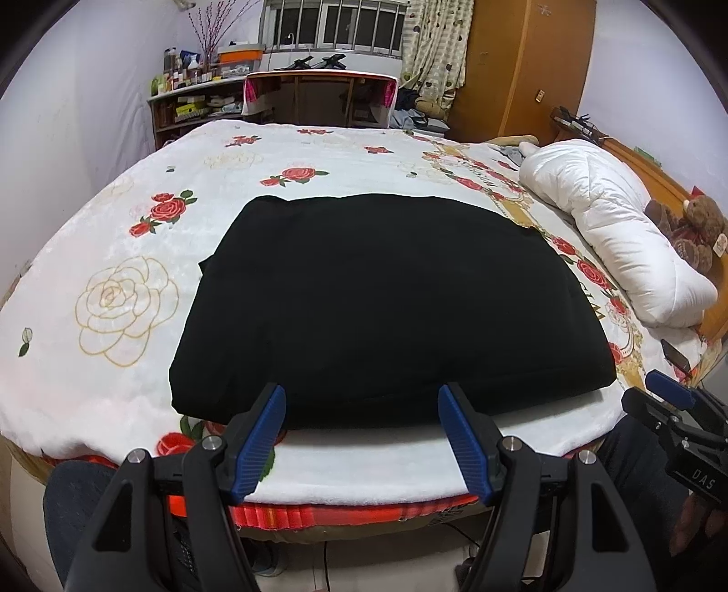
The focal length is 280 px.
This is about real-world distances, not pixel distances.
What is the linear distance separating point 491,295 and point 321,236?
0.19m

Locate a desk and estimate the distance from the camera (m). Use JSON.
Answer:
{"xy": [319, 96], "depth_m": 1.570}

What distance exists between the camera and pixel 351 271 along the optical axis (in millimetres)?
266

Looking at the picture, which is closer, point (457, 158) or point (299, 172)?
point (299, 172)

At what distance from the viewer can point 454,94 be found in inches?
60.30

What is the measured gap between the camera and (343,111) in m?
1.61

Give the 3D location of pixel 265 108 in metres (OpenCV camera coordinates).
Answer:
(-0.607, -1.314, 1.376)

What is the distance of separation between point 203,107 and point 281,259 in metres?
1.89

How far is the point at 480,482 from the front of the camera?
0.203 feet

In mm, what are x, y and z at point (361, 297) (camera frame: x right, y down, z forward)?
(1, -13, 244)

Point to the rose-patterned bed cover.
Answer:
(114, 292)

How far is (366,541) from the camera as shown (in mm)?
409

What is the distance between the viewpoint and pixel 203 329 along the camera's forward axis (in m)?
0.21

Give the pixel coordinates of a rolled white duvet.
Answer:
[624,228]

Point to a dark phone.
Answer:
[676,355]

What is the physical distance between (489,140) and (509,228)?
4.333 feet

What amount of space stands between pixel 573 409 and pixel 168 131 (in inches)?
91.43

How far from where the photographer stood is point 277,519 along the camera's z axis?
0.597 feet

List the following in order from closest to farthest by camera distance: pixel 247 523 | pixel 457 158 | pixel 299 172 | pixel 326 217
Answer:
pixel 247 523 → pixel 326 217 → pixel 299 172 → pixel 457 158

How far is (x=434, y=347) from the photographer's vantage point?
22.2cm

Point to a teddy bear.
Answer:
(696, 223)

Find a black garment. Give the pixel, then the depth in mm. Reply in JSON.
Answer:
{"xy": [387, 301], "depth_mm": 243}
